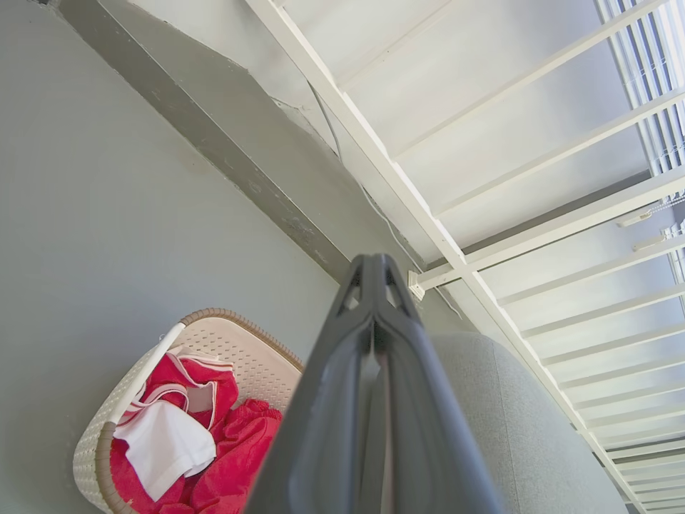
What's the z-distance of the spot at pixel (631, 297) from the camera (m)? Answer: Roughly 0.988 meters from the viewpoint.
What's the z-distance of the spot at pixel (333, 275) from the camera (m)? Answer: Roughly 0.869 meters from the viewpoint.
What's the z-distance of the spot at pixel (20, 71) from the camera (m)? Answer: Roughly 0.474 meters from the viewpoint.
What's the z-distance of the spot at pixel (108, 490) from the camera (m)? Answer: Roughly 0.282 meters from the viewpoint.
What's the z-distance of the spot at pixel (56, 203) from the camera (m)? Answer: Roughly 0.455 meters from the viewpoint.
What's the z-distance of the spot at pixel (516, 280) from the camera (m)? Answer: Roughly 1.147 meters from the viewpoint.
